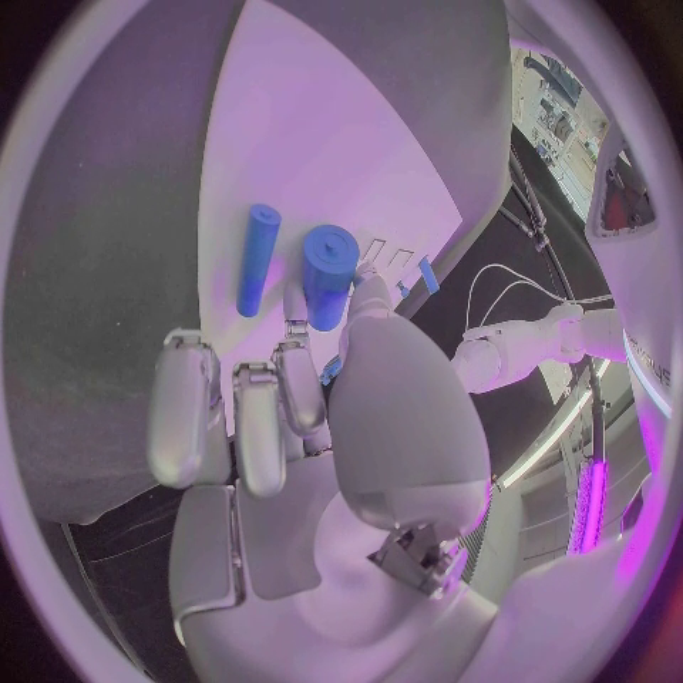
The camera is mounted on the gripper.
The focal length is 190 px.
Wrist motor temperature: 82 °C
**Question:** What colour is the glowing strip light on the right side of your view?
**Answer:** The glowing strip light is bright purple-magenta.

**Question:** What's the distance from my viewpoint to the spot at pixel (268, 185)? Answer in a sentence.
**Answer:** The camera sees the spot at pixel (268, 185) at a depth of 7.0 cm.

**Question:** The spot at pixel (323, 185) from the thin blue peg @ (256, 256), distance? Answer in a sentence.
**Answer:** From the spot at pixel (323, 185) to the thin blue peg @ (256, 256) it is 4.7 cm.

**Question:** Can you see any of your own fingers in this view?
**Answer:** Yes, several of them.

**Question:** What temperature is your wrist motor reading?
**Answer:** 82 °C

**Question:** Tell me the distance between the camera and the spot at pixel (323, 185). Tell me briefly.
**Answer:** The depth of the spot at pixel (323, 185) is 8.7 cm.

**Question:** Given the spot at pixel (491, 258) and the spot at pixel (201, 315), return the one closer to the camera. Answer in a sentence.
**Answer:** In the comparison between the spot at pixel (491, 258) and the spot at pixel (201, 315), the closer to the camera is the spot at pixel (201, 315).

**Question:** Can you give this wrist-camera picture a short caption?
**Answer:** Robot hand reaching for cylindrical parts

